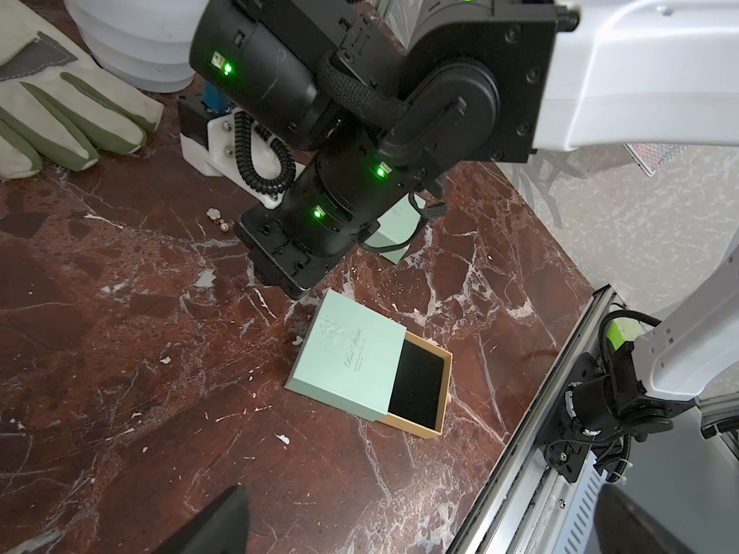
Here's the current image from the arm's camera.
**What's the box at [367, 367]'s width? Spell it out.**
ten centimetres

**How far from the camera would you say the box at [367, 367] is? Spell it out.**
thirty-three centimetres

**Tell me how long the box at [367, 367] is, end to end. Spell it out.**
sixteen centimetres

